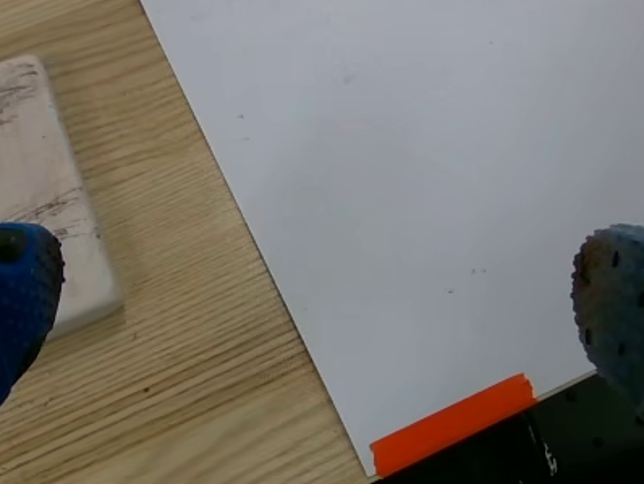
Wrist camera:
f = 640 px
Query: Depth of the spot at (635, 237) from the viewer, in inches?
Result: 3.9 in.
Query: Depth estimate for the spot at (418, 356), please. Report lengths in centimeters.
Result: 19.5 cm.
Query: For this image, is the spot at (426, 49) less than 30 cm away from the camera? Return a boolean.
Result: True
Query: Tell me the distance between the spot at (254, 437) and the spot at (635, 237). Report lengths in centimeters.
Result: 12.2 cm.
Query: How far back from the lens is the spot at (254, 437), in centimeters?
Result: 18.4 cm.
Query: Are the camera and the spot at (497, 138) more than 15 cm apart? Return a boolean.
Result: True
